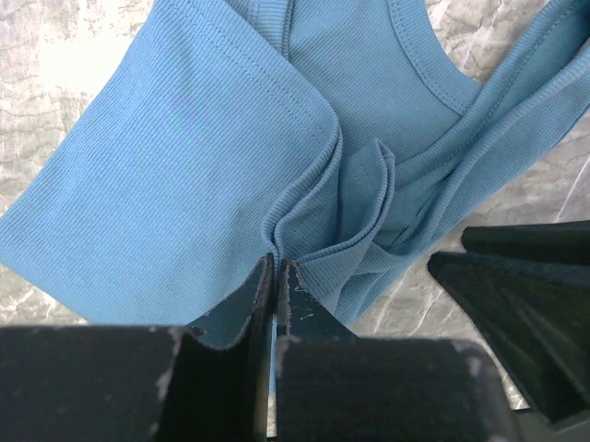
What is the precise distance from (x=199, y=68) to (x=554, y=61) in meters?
0.185

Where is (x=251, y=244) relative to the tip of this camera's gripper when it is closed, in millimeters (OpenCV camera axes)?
(-16, -7, 34)

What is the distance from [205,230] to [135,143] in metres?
0.051

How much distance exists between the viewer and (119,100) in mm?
168

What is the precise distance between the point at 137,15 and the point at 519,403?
0.362m

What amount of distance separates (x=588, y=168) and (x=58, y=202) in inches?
11.96

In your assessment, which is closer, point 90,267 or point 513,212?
point 90,267

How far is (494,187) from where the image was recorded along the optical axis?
0.205 metres

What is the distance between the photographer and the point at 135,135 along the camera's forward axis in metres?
0.164

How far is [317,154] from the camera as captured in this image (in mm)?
175

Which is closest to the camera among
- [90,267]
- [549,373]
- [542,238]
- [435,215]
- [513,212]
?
[549,373]

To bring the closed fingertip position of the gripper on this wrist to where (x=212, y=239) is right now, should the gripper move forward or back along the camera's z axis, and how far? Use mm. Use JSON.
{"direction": "forward", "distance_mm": 26}

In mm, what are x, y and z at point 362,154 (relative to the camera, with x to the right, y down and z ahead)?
(34, -34, 179)

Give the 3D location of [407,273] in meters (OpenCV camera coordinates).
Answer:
(0.073, 0.032, 0.231)

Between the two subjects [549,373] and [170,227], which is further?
[170,227]

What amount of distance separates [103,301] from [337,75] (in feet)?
0.561

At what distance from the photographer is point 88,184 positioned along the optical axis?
17.0 centimetres

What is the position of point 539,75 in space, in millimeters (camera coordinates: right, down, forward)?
(133, -80, 193)

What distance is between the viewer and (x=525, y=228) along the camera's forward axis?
16.7 cm

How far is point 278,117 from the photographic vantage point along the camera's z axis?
0.170 metres

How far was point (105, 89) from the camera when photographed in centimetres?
17.1

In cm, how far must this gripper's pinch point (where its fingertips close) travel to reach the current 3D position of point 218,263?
4.4

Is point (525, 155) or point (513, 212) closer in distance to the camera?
point (525, 155)

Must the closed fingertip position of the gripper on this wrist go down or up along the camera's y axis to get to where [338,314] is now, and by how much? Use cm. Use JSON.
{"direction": "down", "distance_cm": 3.7}

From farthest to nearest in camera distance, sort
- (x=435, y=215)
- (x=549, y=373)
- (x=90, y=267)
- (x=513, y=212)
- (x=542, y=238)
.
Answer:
(x=513, y=212) > (x=435, y=215) > (x=90, y=267) > (x=542, y=238) > (x=549, y=373)

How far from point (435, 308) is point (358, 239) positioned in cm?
11.9

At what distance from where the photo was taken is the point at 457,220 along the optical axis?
0.695 feet
